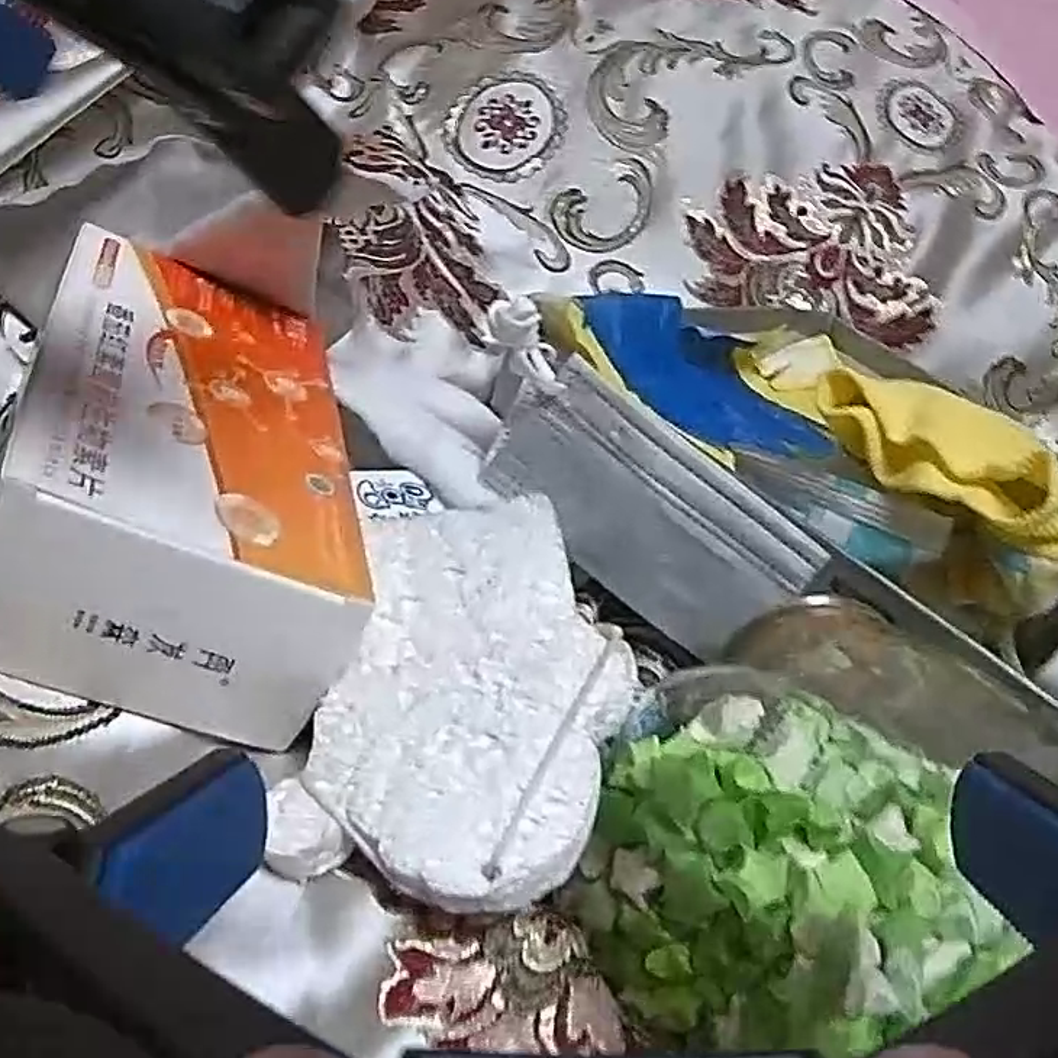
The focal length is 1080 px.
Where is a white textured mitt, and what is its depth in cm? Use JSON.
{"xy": [468, 728], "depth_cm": 19.6}
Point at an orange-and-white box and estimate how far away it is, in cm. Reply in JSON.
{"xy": [193, 481], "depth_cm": 19.6}
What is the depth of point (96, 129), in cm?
35.5
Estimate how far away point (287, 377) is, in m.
0.254
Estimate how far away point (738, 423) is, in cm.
47.7
